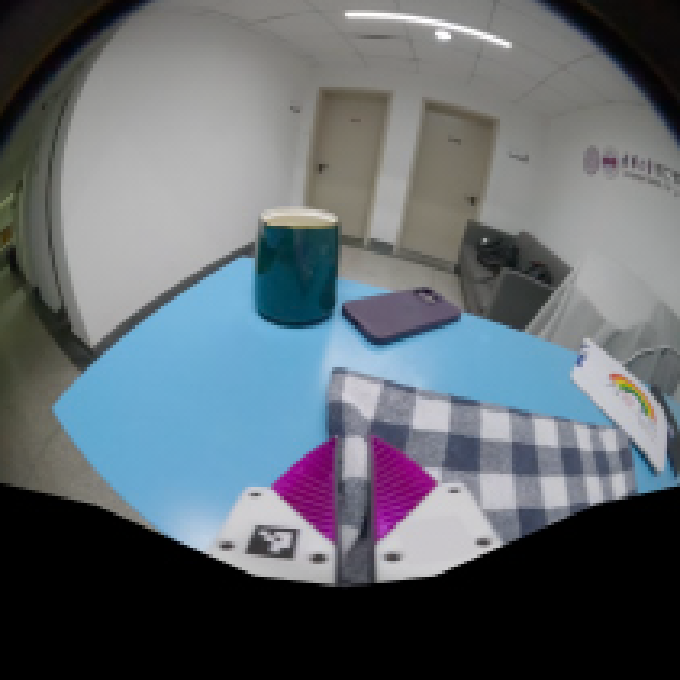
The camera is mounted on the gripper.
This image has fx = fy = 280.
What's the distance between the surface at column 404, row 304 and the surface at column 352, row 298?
approx. 0.072 m
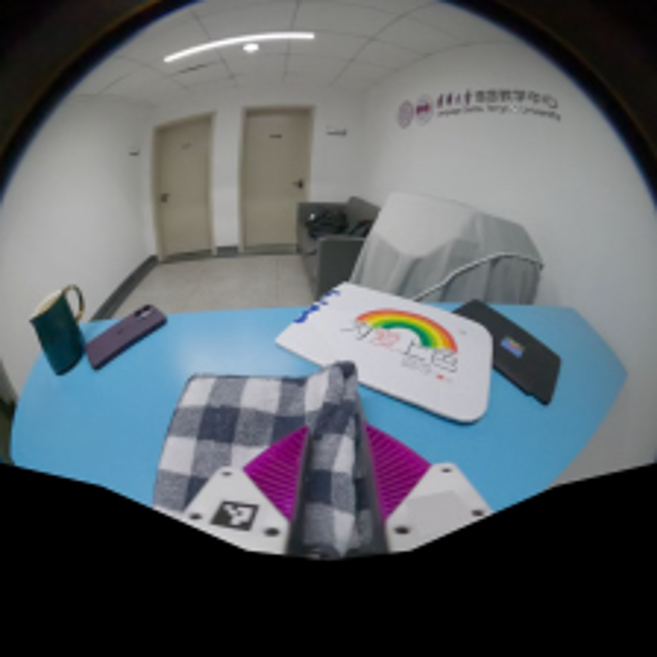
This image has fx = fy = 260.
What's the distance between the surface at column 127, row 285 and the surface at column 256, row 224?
approx. 1.921 m
